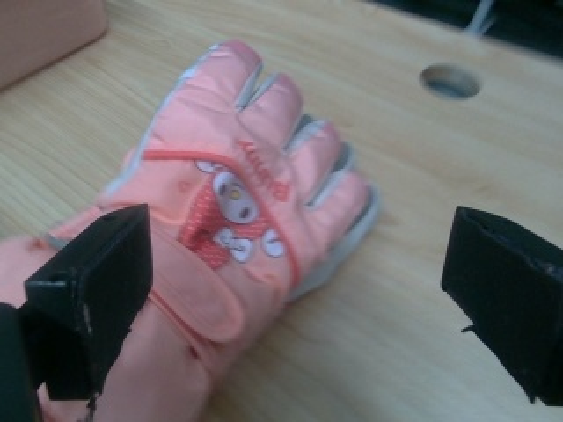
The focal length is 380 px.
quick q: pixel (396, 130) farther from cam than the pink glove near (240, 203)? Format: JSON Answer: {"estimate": true}
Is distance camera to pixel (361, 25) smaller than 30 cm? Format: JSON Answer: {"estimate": false}
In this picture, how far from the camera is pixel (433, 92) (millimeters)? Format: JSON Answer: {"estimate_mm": 328}
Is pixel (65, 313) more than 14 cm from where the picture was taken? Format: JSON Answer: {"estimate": false}
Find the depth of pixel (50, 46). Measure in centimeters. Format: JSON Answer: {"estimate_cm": 31.9}
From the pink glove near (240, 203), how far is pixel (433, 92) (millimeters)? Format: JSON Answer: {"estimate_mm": 247}
